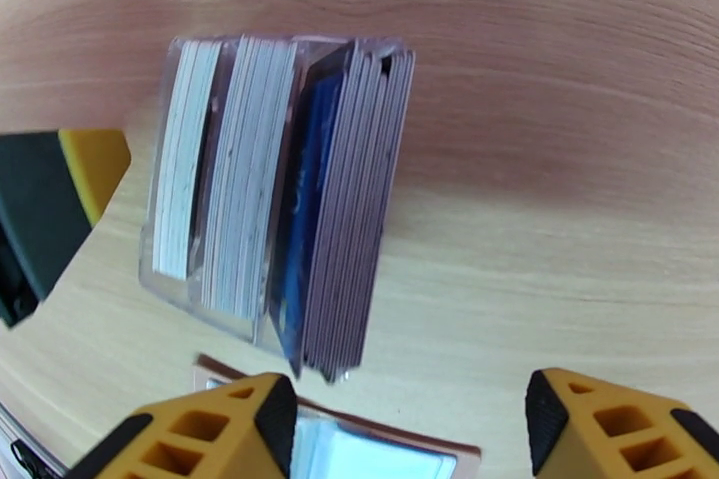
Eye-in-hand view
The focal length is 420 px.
### How big is the sideways gap from the hand to the credit cards near column 247, row 172, and which way? Round it. Answer in a sentence.
Measured sideways from the fingers, the position of the credit cards near column 247, row 172 is 5 centimetres to the left.

### How far ahead of your fingertips is the credit cards near column 247, row 172, counting only the way the gripper faces? Round it. Answer in a sentence.
Only counting the approach direction, the credit cards near column 247, row 172 are forward of the fingertip plane by 5 centimetres.

### What's the gripper-frame vertical offset between the gripper's line and the credit cards near column 247, row 172? Round it. Answer in a sentence.
Relative to where the jaws point in the wrist view, the credit cards near column 247, row 172 are 4 centimetres up.

